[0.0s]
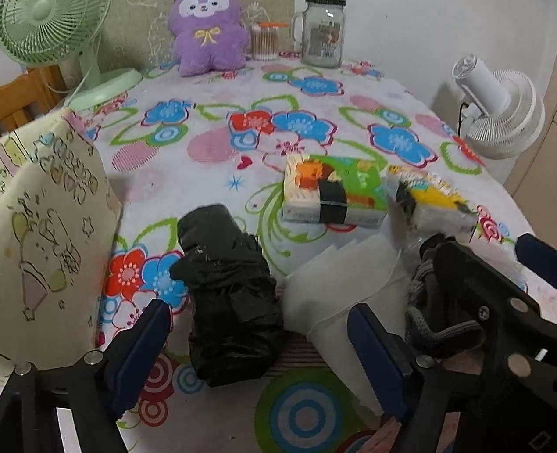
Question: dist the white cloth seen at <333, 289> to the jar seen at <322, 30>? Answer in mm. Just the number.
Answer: 457

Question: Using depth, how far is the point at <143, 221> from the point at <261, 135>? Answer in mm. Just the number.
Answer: 145

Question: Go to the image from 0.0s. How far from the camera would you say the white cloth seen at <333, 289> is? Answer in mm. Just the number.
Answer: 132

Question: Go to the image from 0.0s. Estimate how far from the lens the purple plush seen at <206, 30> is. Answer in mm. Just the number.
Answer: 362

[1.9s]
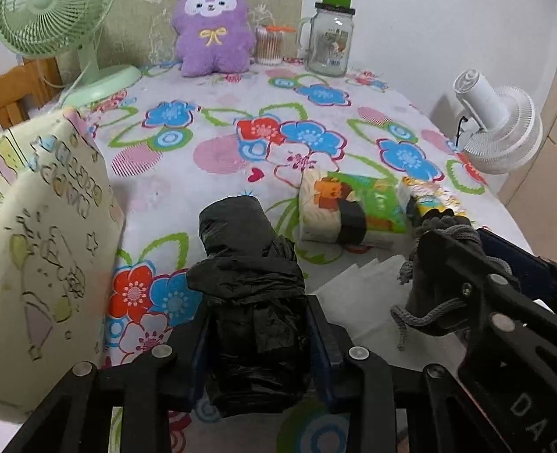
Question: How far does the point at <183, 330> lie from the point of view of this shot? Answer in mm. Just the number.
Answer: 86

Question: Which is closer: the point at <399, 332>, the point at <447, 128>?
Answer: point at <399, 332>

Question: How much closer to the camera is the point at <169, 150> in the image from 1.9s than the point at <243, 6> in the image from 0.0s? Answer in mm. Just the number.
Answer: 186

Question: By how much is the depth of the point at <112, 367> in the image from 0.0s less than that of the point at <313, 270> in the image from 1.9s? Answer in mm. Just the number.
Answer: 108

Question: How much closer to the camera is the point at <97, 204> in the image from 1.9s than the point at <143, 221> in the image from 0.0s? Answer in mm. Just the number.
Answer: 57

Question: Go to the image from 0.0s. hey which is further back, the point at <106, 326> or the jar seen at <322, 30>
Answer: jar seen at <322, 30>

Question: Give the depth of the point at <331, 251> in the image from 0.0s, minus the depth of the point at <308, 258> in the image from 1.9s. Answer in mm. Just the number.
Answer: -26

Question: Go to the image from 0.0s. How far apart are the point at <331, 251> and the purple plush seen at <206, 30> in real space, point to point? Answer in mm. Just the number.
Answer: 436

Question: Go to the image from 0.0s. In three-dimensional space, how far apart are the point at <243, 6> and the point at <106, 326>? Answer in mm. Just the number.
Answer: 606

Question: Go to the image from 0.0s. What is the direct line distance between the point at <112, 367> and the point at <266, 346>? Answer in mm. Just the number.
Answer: 67

